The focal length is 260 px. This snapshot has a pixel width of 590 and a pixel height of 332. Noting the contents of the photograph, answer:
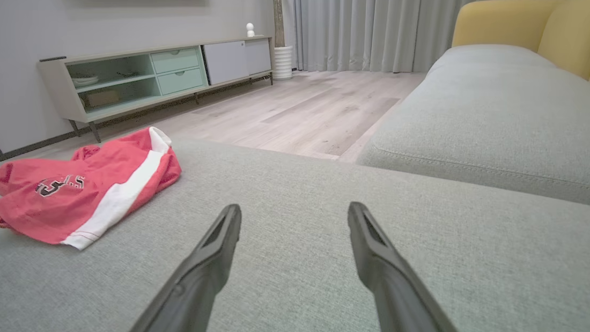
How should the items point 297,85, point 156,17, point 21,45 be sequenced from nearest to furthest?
point 21,45
point 156,17
point 297,85

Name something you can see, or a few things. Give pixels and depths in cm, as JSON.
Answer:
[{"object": "garment", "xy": [86, 190], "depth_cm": 27.3}, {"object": "low TV cabinet", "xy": [156, 74], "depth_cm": 193.8}, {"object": "grey sofa seat", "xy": [505, 115], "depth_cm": 51.4}]

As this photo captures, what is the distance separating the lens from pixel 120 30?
198.8 centimetres

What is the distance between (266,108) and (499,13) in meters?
1.892

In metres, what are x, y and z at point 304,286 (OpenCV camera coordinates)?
(0.006, 0.081, 0.170)

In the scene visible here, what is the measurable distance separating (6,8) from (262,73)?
1.948m

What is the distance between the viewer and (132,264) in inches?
7.92

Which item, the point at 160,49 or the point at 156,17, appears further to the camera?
the point at 156,17

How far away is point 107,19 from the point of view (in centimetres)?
189.6

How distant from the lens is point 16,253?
22.8 cm

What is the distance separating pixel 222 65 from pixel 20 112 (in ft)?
4.789

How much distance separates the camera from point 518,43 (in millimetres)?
2018

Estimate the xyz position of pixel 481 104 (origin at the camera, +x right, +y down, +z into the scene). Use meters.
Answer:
(0.401, -0.131, 0.580)

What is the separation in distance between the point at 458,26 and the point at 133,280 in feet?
9.256

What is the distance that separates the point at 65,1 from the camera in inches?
65.74

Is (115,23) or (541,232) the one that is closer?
(541,232)

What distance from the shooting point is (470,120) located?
1.673 feet

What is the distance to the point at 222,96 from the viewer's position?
270.0 centimetres
